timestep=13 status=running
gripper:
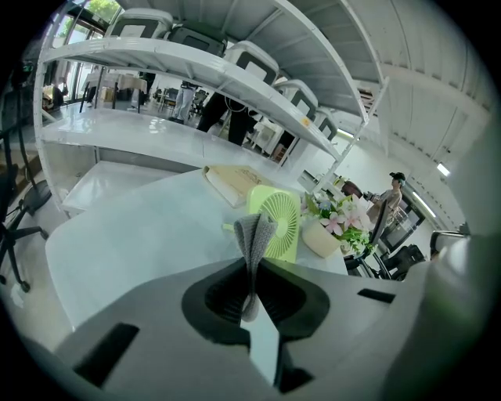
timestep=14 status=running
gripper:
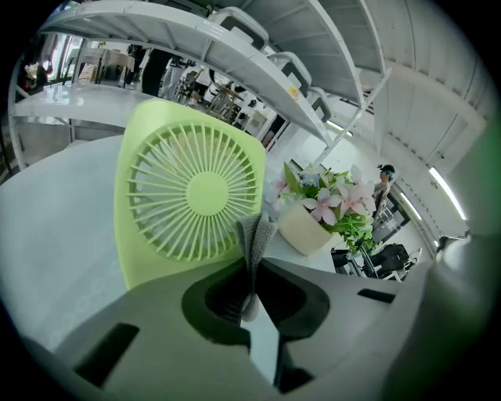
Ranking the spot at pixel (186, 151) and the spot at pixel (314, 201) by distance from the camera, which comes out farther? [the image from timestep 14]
spot at pixel (314, 201)
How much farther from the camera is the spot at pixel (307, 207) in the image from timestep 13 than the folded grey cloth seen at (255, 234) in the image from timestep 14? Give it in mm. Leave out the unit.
281
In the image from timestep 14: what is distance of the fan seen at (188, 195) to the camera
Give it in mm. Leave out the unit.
81
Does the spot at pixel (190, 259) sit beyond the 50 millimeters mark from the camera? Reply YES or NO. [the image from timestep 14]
YES.
